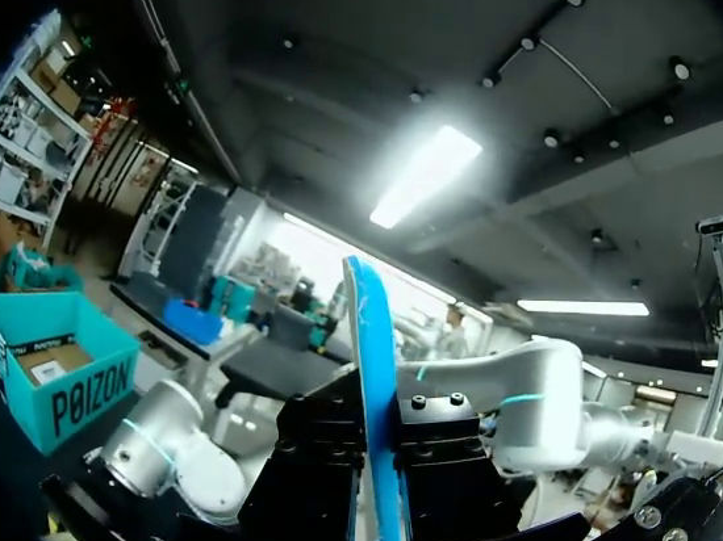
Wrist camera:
What is the Euclidean distance between the spot at pixel <408, 198> and the insole at <372, 385>?
282.7 centimeters or so.
Would the spot at pixel <175, 373> be farther from the viewpoint than the insole at <372, 385>? Answer yes or no.
yes
Tell me if the spot at pixel <498, 359> is nearer to the camera than 20 centimeters. Answer yes or no.
no
How distant is the spot at pixel <467, 367> from the spot at pixel <560, 448>?
That's roughly 18.8 centimeters.
What's the camera's distance to the spot at pixel <560, 448>?
Depth: 22.6 centimeters.
Give the depth of the spot at pixel <166, 298> relative to the camera.
Around 141.3 centimeters.
